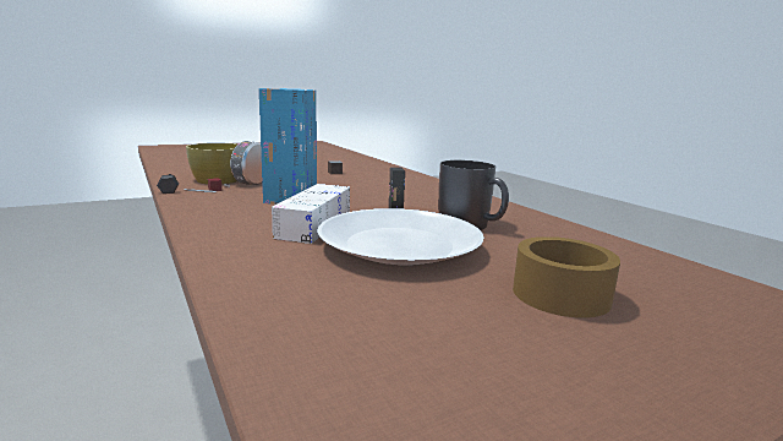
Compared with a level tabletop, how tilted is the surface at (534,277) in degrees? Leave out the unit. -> 90
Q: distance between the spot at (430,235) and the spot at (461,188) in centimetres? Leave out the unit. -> 8.7
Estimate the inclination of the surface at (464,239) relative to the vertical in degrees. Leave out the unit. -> 62
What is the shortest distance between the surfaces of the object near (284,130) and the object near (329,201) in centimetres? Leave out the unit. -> 3.3
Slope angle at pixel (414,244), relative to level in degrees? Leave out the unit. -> 0
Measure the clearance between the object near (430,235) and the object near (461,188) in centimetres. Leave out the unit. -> 1.2
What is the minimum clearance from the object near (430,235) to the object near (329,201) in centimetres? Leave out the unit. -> 0.6
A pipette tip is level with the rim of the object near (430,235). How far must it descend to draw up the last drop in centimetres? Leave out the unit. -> 1.8
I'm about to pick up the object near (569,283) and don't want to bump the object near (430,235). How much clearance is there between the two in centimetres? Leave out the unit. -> 5.5
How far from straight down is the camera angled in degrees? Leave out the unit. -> 74
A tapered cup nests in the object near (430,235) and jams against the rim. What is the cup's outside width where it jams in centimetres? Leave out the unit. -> 20.2
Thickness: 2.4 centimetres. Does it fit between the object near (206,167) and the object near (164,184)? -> Yes
